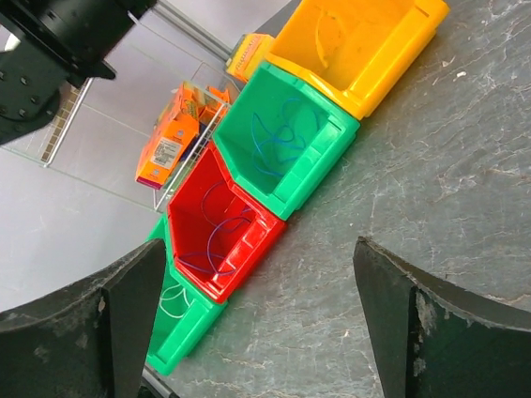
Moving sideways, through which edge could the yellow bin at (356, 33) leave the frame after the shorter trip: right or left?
Right.
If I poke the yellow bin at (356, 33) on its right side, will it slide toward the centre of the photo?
Yes.
